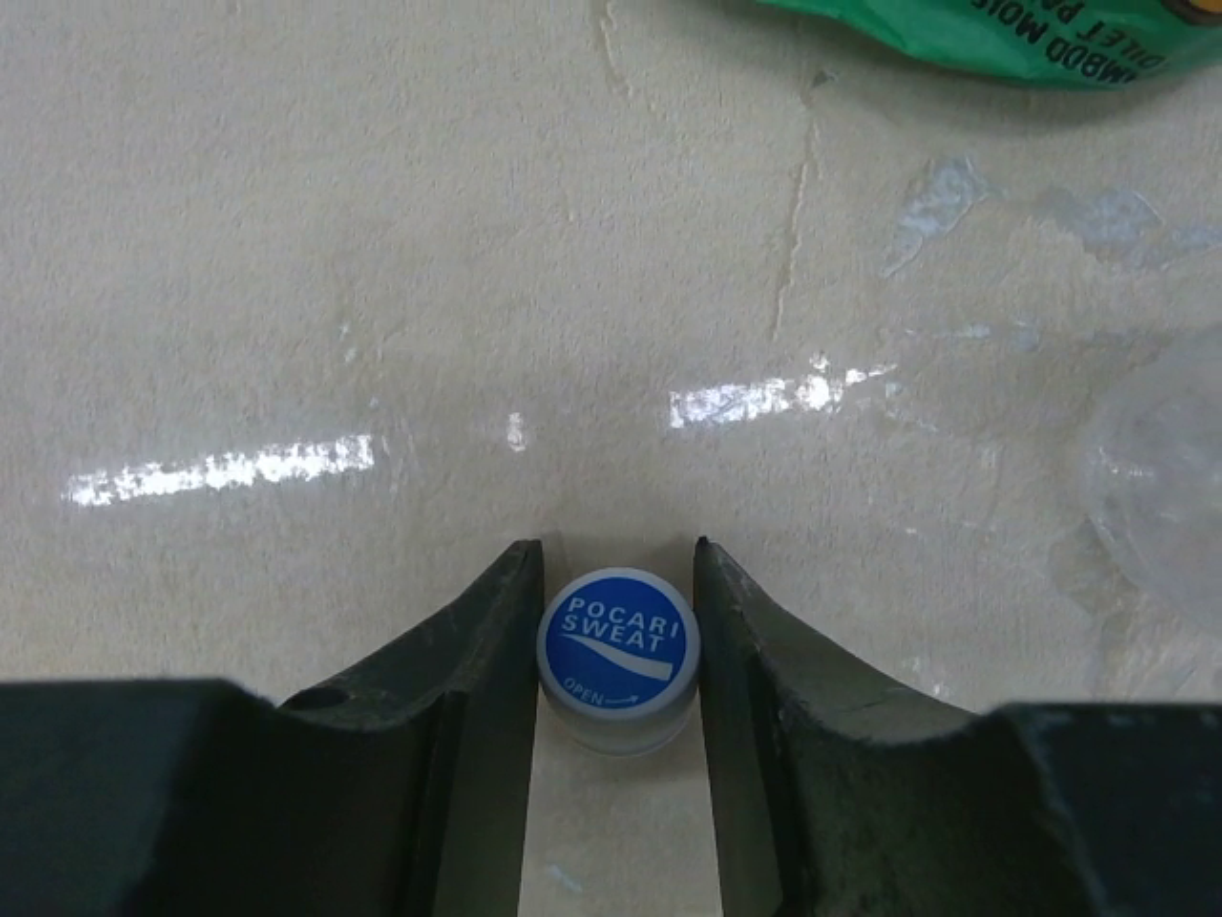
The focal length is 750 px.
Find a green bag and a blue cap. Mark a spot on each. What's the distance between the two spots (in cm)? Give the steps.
Green bag: at (1051, 42), depth: about 12.7 cm
Blue cap: at (617, 631), depth: about 13.1 cm
Offset in the image plane: about 12.5 cm
Depth offset = 13.1 - 12.7 = 0.4 cm
Distance = sqrt(offset in the image plane^2 + depth offset^2) = sqrt(12.5^2 + 0.4^2) = 12.5 cm
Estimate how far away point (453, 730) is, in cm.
8.0
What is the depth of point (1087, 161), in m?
0.15
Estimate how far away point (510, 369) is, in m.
0.15
